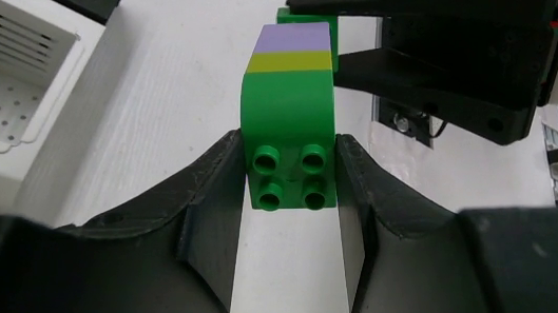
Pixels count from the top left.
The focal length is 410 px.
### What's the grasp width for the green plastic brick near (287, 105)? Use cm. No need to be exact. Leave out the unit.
3

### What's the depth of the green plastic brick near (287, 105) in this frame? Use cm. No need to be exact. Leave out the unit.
14

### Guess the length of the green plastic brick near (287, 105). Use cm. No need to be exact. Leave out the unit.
5

